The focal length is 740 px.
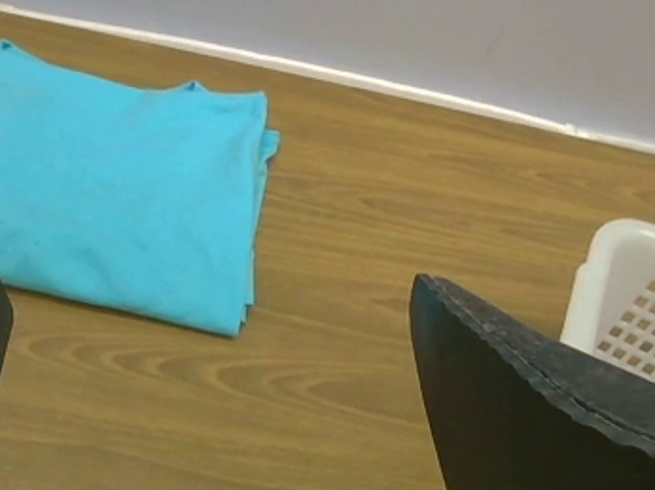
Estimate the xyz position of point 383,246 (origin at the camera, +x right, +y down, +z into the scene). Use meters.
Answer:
(0.039, 0.001, 0.551)

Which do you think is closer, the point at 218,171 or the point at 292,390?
the point at 292,390

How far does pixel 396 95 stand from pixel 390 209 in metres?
0.14

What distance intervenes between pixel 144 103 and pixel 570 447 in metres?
0.51

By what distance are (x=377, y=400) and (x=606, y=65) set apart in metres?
0.40

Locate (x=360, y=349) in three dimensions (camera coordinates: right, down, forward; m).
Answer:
(0.020, 0.067, 0.488)

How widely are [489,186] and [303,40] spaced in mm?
205

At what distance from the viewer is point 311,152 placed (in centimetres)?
59.4

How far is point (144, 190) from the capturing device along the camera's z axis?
49.2 cm

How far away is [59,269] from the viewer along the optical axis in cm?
43.5

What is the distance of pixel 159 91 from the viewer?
563 mm

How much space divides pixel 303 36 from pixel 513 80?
196mm

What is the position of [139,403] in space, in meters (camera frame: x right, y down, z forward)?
(-0.108, 0.091, 0.418)

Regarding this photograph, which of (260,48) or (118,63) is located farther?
(260,48)

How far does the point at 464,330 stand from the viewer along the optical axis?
123mm

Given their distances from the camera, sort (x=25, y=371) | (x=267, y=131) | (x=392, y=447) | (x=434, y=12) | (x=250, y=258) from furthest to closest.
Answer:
(x=434, y=12) > (x=267, y=131) > (x=250, y=258) > (x=392, y=447) > (x=25, y=371)

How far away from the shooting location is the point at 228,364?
1.482 ft

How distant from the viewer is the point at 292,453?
16.90 inches

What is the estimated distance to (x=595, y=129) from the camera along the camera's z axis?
72.8cm

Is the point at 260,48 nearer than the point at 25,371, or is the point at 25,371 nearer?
the point at 25,371

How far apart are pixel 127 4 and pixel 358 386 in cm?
38.6

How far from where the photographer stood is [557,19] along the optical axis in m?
0.65

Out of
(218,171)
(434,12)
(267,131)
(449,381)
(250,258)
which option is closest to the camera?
(449,381)
